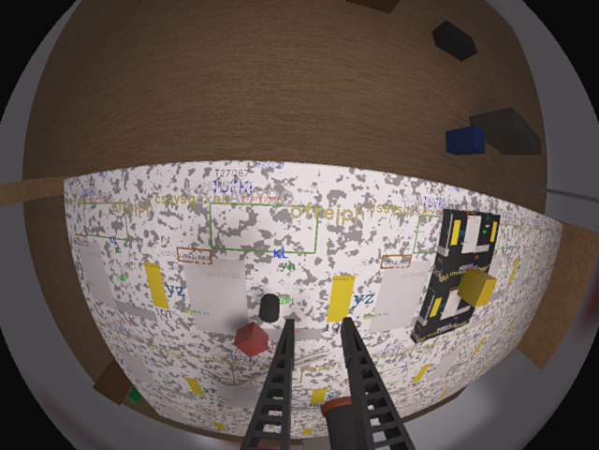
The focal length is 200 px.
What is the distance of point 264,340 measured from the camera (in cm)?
22.6

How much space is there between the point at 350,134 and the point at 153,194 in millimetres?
1130

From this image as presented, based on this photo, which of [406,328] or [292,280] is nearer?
[292,280]

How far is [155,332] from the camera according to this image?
0.24 meters

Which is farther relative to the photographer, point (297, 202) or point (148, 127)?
point (148, 127)

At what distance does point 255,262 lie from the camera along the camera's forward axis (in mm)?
222

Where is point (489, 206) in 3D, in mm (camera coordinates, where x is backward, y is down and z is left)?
(-236, -33, -345)

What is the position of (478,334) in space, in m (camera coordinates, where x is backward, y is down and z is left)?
(-0.319, 0.301, -0.495)

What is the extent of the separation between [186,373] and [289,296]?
0.952ft

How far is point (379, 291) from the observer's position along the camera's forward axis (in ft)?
0.80

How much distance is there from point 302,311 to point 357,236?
0.394 ft

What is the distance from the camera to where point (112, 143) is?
927 millimetres

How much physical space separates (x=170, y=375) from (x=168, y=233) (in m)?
0.33

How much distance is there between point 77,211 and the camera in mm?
181

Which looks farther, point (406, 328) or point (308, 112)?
point (308, 112)

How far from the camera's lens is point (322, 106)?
3.375ft

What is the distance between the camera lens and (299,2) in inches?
31.66

